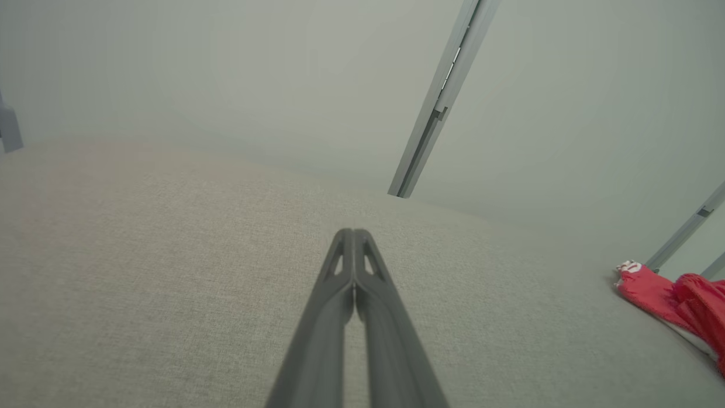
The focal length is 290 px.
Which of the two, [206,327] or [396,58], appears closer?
[206,327]

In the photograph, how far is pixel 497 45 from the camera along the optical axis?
58.9 centimetres

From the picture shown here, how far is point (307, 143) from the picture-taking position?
2.073ft

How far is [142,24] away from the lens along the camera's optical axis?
473mm

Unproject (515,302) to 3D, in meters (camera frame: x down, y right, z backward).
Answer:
(0.107, 0.165, -0.316)

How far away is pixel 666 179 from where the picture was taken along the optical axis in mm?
807

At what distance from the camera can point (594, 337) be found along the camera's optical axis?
31.1 cm

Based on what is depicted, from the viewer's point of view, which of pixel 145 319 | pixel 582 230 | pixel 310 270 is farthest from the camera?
pixel 582 230

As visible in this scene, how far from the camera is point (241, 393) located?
0.171m

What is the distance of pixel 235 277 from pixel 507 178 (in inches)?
28.12

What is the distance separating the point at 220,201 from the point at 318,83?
35.6cm

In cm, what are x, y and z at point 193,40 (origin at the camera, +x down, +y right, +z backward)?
(-29.7, -30.6, -50.0)

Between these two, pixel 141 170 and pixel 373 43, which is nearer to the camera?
pixel 141 170

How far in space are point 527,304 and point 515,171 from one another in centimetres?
51.1

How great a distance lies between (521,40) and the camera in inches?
23.28

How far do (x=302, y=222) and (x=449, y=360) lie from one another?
0.195 metres

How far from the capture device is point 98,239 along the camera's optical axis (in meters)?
0.226

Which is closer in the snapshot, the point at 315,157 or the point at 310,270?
the point at 310,270

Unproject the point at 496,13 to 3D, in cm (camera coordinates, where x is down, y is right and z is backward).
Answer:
(-37.2, 26.1, -54.7)

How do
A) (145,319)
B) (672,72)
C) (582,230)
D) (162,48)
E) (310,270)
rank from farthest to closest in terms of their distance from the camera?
(582,230), (672,72), (162,48), (310,270), (145,319)

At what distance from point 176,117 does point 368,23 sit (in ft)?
1.387

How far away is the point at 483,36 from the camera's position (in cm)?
56.7

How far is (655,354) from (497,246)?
20.8 cm
